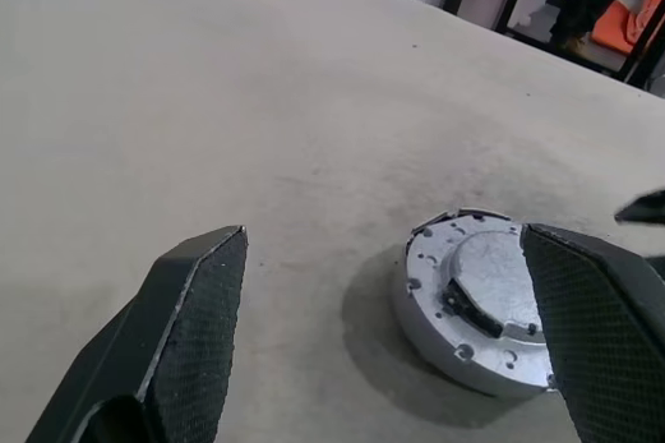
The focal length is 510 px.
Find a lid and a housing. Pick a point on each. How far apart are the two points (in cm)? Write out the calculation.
Lid: pixel (497, 278), depth ≈ 19.9 cm
Housing: pixel (444, 330), depth ≈ 18.9 cm
Gap across the image ≈ 2.9 cm
Depth gap = 19.9 - 18.9 = 1.0 cm
Straight-line distance = √(gap across the image² + depth gap²) = √(2.9² + 1.0²) = 3.1 cm
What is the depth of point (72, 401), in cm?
5.9
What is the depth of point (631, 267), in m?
0.075
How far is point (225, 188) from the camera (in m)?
0.266
